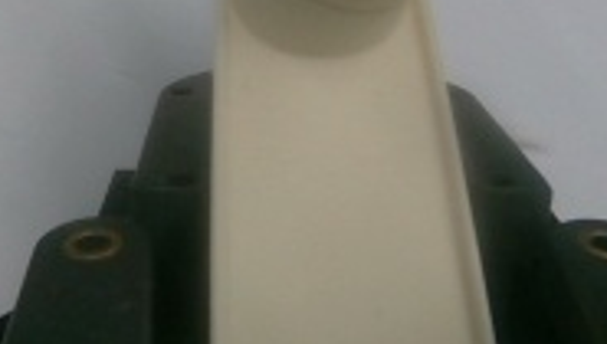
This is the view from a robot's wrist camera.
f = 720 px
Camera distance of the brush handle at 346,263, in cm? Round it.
8
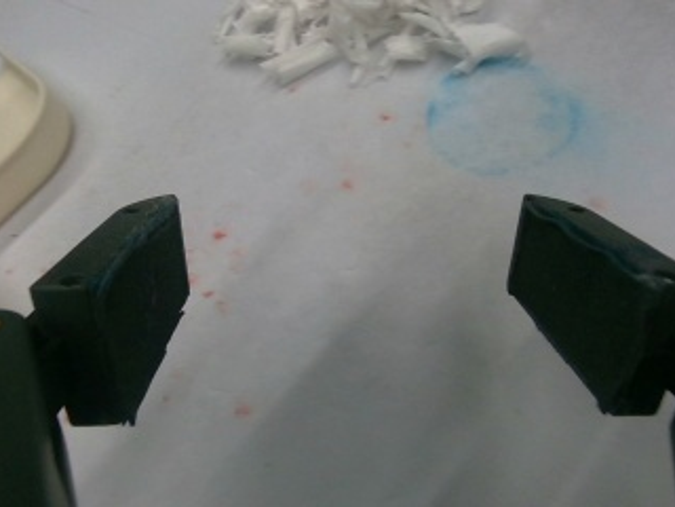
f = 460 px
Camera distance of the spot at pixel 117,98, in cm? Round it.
20
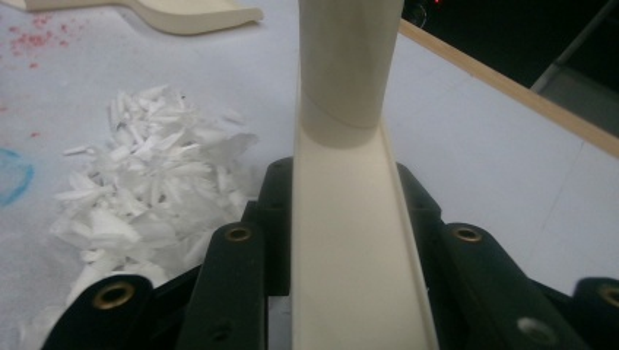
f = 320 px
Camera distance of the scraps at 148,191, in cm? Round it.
15
